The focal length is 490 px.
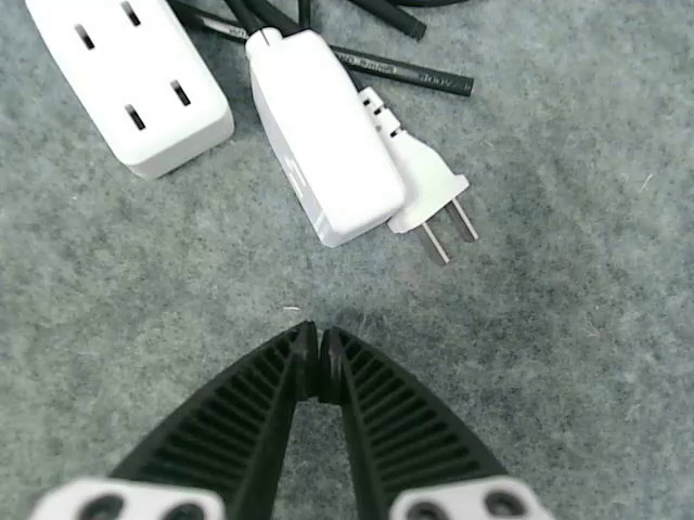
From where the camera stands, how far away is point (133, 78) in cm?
11.5

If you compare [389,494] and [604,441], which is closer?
[389,494]

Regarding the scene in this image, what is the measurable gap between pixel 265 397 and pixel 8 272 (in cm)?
8.0

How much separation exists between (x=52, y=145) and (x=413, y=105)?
10.3 cm

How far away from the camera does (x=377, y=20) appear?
15.3 centimetres

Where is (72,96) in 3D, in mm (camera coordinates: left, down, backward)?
(78, -44, -133)

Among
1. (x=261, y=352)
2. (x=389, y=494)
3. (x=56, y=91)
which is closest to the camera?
(x=389, y=494)

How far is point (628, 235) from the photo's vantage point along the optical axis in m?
0.16

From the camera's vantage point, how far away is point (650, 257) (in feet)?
0.54

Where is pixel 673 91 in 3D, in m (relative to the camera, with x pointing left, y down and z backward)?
(-0.111, -0.059, -0.172)

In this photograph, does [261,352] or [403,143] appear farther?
[403,143]

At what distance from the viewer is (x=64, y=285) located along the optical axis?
0.13 m

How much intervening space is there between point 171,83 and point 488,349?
11.4 centimetres

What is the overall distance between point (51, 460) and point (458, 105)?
152 mm

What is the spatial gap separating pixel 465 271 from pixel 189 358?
84 millimetres

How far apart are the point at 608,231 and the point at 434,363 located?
0.243ft

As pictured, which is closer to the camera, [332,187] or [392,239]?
[332,187]

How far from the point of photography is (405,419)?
9.4 centimetres

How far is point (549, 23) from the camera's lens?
0.540 feet

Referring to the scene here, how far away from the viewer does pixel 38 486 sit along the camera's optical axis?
12.3 cm

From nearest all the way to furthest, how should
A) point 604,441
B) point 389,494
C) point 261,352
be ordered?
1. point 389,494
2. point 261,352
3. point 604,441

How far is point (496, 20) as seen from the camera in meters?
0.16

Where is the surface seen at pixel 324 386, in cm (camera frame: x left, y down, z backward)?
(0.8, 3.1, -12.0)
